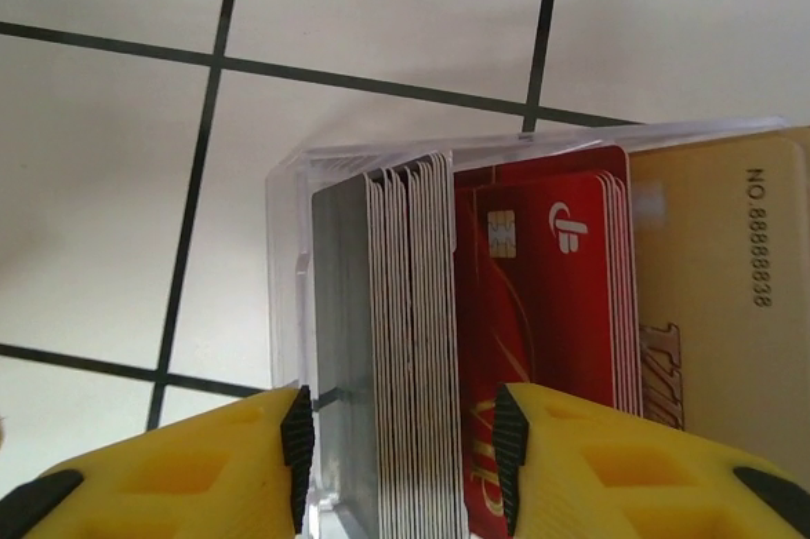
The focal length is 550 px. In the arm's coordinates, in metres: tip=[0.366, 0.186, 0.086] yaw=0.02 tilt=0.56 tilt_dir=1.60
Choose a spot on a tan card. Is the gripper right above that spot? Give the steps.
Tan card: at (723, 292)
Going straight down, the gripper lands at: (403, 394)
Error right in the picture: about 0.058 m
Error up in the picture: about 0.019 m
Picture right, in the arm's axes = (cos(yaw), sin(yaw)) = (cos(0.02), sin(0.02)) = (1.000, 0.020)
Picture up, in the arm's axes = (-sin(yaw), cos(yaw)) = (-0.020, 1.000)
Move = error right * picture right + error up * picture up = 0.058 * (1.000, 0.020) + 0.019 * (-0.020, 1.000) = (0.058, 0.020) m
New position = tip + move = (0.366, 0.186) + (0.058, 0.020) = (0.424, 0.206) m
Length of the move = sqrt(0.058^2 + 0.020^2) = 0.061 m
Lined up (within 0.02 m)? 0.061 >= 0.02, so no
